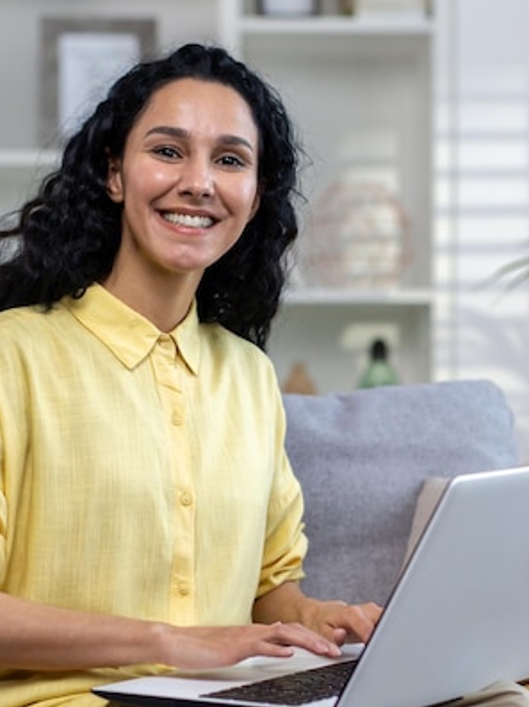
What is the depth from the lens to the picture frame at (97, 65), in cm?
379.7
